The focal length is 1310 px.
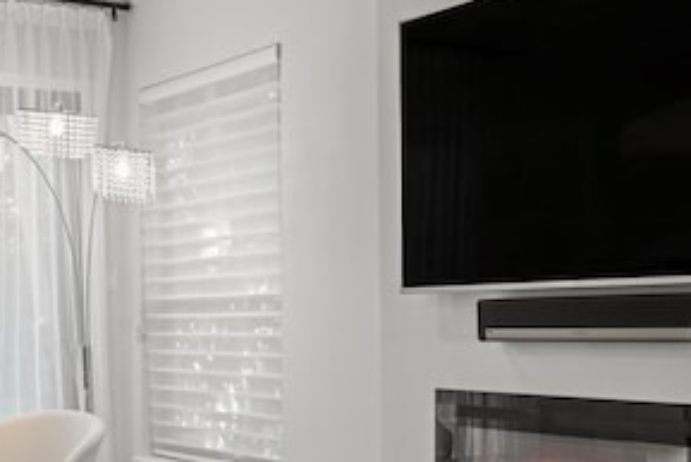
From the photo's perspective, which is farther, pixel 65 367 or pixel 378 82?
pixel 65 367

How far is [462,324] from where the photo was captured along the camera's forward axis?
13.3 ft

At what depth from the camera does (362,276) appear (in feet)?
15.6

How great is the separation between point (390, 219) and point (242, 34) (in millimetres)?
1487

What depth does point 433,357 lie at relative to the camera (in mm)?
4151

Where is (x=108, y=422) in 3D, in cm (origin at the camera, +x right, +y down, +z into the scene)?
(-112, 90, 610)

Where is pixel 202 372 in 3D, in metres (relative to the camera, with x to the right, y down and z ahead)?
(-0.62, 0.62, 5.69)

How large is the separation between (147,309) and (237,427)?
0.93 metres

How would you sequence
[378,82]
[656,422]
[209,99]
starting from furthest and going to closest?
[209,99] > [378,82] > [656,422]

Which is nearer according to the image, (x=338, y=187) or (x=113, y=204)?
(x=338, y=187)

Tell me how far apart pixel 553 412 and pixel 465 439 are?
38cm

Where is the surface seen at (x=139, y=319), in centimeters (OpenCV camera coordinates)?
(-97, 41, 612)

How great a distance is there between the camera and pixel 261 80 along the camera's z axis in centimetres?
536

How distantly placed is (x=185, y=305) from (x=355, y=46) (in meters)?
1.58

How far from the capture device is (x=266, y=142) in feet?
17.4

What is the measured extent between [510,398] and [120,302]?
282 centimetres

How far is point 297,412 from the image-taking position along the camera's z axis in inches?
200

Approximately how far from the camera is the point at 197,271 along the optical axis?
5.74 m

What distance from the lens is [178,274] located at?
19.3 ft

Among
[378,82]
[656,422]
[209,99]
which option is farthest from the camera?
[209,99]

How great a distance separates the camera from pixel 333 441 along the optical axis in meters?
4.89

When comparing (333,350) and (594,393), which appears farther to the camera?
(333,350)

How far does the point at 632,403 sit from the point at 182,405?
109 inches
